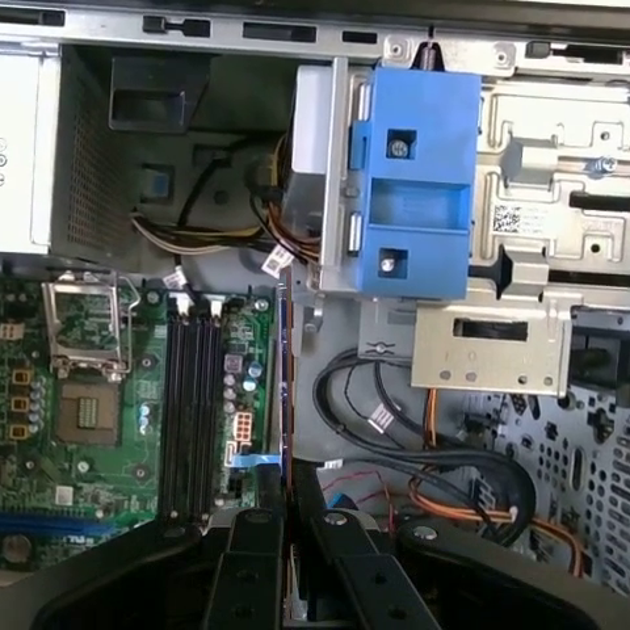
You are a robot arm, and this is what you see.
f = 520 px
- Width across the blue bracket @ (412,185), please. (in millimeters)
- Maybe 41 mm.
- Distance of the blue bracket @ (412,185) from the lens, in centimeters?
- I'd say 19.0 cm.
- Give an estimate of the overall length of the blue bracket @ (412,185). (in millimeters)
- 81 mm or so.
